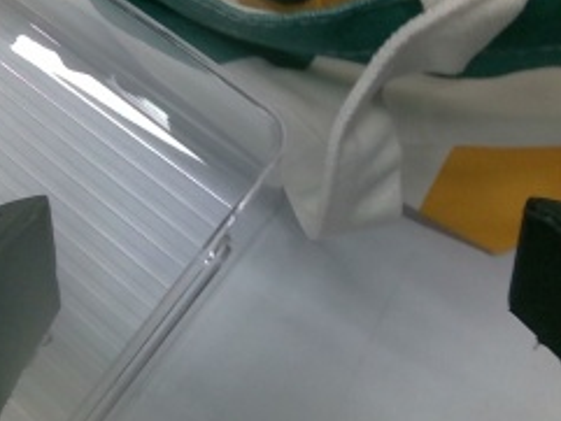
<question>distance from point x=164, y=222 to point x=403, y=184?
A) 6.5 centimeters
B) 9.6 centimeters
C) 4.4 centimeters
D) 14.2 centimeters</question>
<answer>B) 9.6 centimeters</answer>
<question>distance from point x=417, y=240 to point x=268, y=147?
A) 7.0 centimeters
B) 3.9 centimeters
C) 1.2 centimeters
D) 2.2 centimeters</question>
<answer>A) 7.0 centimeters</answer>
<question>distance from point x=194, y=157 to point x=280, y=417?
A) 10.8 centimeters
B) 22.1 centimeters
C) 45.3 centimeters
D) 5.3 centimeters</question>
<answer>A) 10.8 centimeters</answer>
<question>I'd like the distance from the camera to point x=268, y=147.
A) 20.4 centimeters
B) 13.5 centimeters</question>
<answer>A) 20.4 centimeters</answer>
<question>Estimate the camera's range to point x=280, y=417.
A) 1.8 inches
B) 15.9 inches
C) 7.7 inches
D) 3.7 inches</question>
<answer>C) 7.7 inches</answer>
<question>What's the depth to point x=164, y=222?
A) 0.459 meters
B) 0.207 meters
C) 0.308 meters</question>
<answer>B) 0.207 meters</answer>
